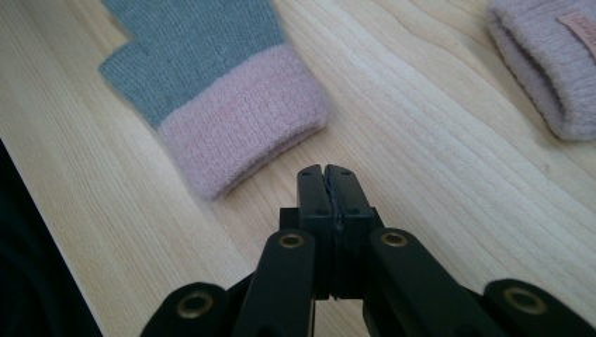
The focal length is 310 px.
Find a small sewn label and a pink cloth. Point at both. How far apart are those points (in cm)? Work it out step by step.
Small sewn label: pixel (574, 20), depth: about 13.9 cm
Pink cloth: pixel (259, 110), depth: about 14.9 cm
Gap in the image plane: about 15.0 cm
Depth gap = 14.9 - 13.9 = 1.0 cm
Total distance = sqrt(gap in the image plane^2 + depth gap^2) = sqrt(15.0^2 + 1.0^2) = 15.0 cm
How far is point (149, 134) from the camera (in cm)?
17.6
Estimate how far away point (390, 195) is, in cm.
15.0
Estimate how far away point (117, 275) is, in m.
0.16
